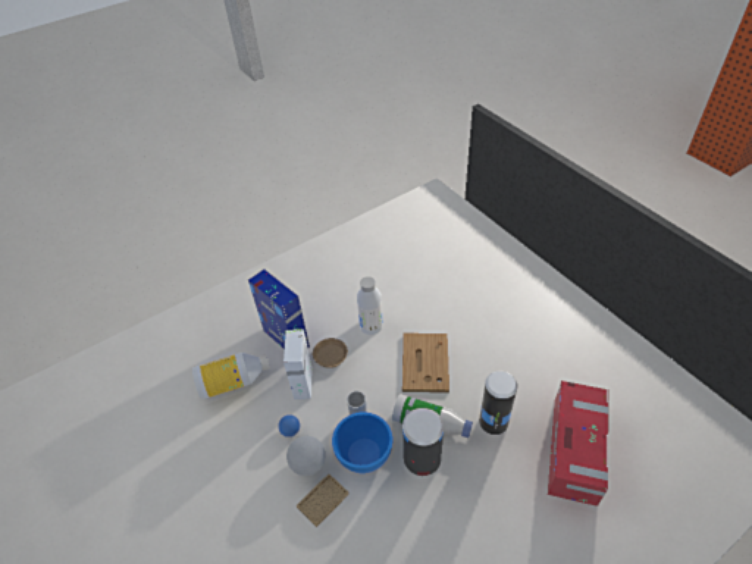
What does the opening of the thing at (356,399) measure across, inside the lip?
0.032m

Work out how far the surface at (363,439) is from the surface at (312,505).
0.145m

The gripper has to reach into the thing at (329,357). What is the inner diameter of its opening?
0.066m

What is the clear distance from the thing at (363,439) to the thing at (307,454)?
0.015m

